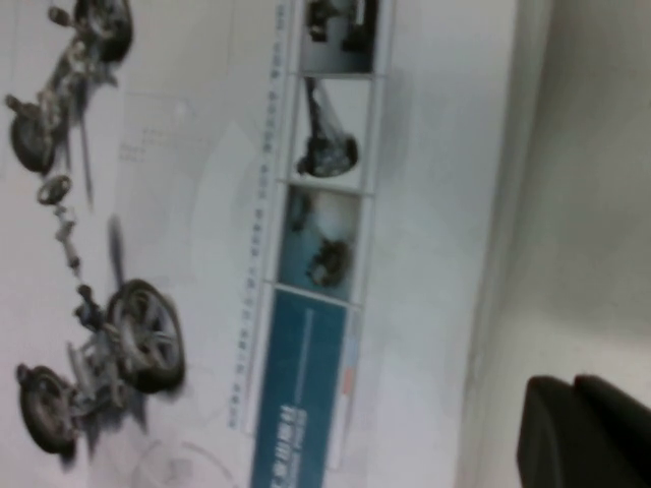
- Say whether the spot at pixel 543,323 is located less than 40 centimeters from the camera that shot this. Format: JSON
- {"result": true}
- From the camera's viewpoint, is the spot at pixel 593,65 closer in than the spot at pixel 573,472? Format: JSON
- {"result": false}
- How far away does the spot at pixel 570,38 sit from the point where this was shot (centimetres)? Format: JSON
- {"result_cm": 15.3}
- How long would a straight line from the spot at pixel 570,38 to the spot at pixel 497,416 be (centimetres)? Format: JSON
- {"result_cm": 9.7}
